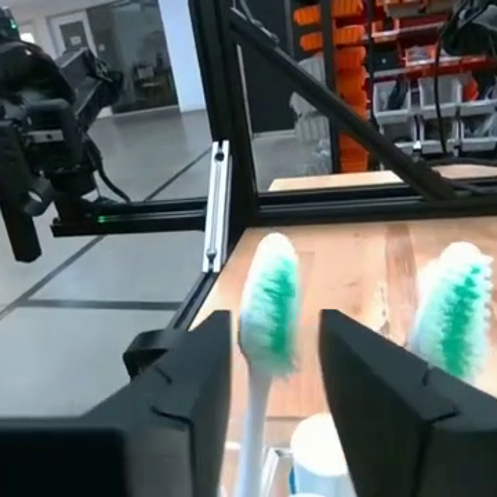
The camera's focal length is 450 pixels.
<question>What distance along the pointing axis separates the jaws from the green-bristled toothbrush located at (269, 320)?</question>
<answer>I'd say 8 millimetres.</answer>
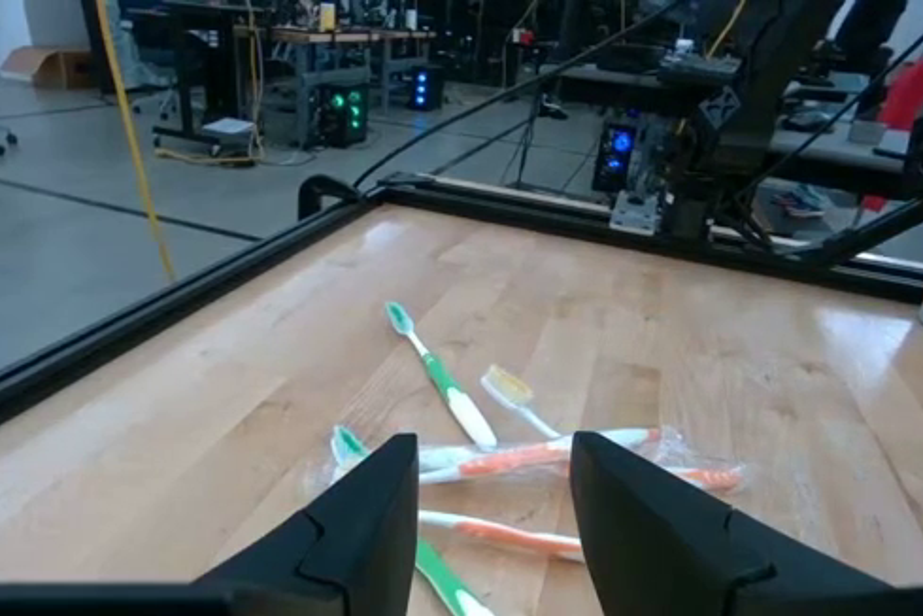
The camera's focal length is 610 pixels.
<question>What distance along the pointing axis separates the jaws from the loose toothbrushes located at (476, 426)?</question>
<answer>I'd say 235 millimetres.</answer>
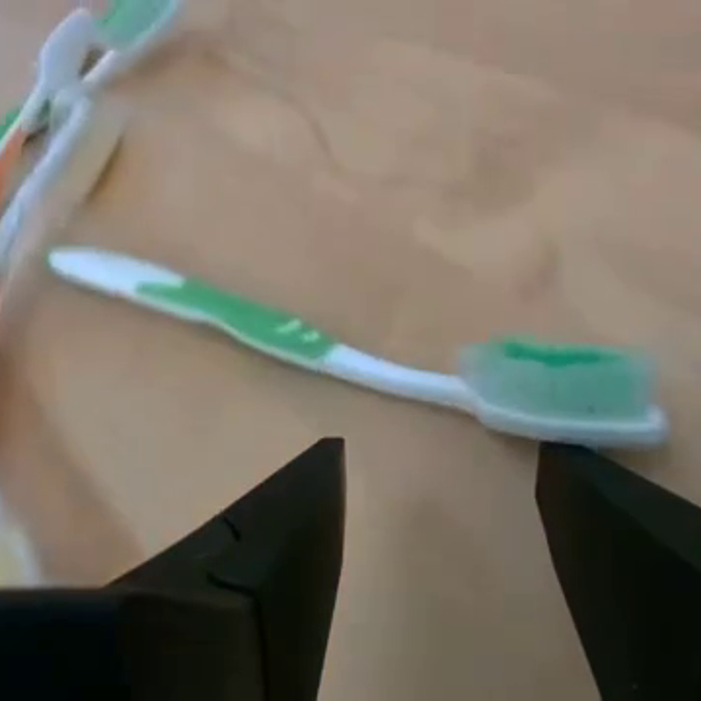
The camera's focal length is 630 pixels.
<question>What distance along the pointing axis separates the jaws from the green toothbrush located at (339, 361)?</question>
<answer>I'd say 32 millimetres.</answer>
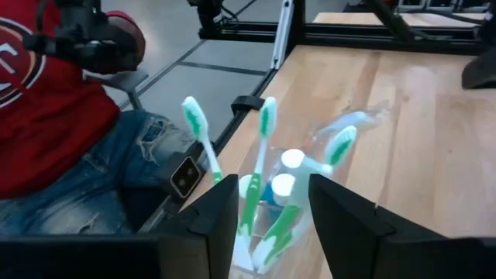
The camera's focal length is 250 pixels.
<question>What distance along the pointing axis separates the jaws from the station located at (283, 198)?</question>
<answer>I'd say 85 millimetres.</answer>
